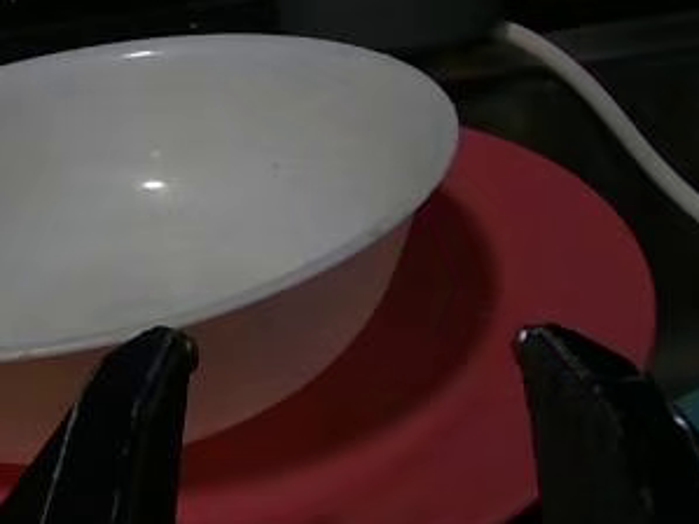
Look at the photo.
the spot at (618, 288) vs the bowl near (97, 221) nearer = The spot at (618, 288)
the spot at (50, 483) vs the spot at (459, 291) nearer = The spot at (50, 483)
the spot at (19, 129) vs the spot at (330, 429) nearer = The spot at (330, 429)
the spot at (333, 345) vs the spot at (57, 153) nearer = The spot at (333, 345)
